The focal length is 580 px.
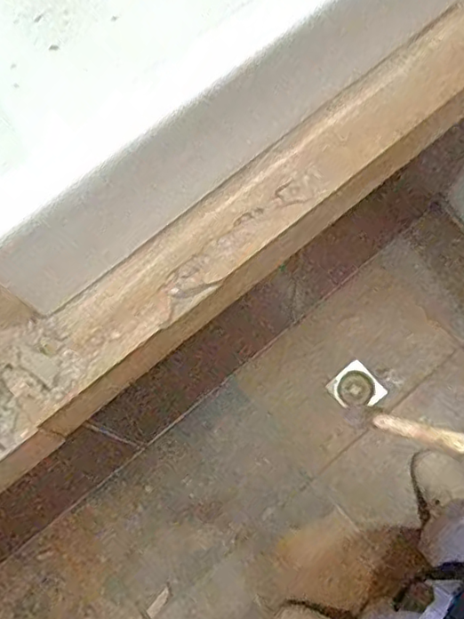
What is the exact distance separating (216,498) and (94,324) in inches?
32.87

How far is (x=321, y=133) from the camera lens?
2.022 ft

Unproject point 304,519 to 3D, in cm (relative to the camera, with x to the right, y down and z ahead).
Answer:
(16.1, 46.6, 127.3)

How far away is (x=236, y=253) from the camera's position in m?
0.584

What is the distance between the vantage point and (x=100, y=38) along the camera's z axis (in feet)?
2.065

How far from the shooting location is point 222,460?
4.297 ft

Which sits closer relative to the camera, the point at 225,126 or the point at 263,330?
the point at 225,126

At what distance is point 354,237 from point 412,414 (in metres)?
0.442

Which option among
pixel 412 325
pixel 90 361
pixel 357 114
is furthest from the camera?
pixel 412 325

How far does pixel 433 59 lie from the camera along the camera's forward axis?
641mm

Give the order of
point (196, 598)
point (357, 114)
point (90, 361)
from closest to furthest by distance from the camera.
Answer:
point (90, 361) < point (357, 114) < point (196, 598)

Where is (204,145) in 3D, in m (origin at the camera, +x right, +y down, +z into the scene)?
(-0.028, -0.168, 0.595)

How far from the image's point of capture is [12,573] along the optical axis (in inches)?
49.66

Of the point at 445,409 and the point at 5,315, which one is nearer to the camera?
the point at 5,315

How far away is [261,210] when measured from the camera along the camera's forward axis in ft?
1.943

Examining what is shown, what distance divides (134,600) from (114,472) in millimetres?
272

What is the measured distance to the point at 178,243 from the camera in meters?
0.592

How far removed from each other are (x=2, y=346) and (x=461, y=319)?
113.2 cm

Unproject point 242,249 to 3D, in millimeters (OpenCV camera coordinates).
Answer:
(10, -60, 585)

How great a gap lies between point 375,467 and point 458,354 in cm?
34.1

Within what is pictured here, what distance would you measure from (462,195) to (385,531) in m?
0.755

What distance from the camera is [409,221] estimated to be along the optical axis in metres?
1.409

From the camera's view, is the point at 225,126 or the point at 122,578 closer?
the point at 225,126
